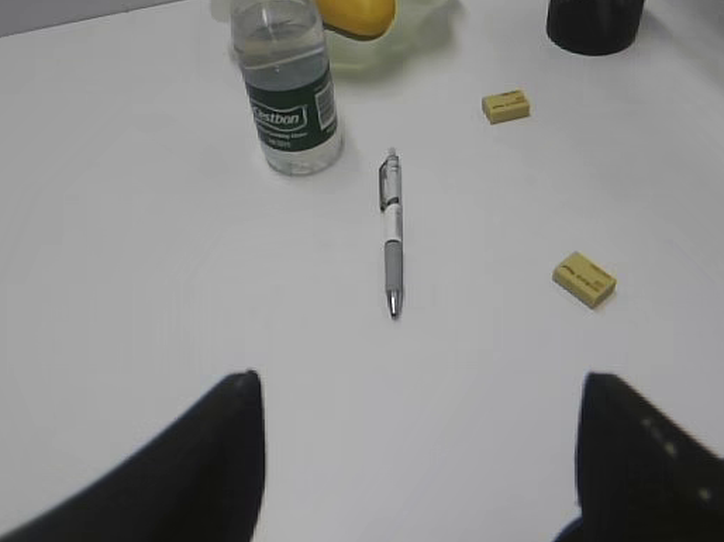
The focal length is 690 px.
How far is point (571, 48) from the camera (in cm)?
59.6
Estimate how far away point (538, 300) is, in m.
0.428
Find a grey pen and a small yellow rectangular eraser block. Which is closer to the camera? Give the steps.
Grey pen: pixel (389, 173), depth ≈ 49.2 cm
Small yellow rectangular eraser block: pixel (576, 272), depth ≈ 42.8 cm
Depths: 42.8 < 49.2
Closer: small yellow rectangular eraser block
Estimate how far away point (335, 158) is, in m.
0.518
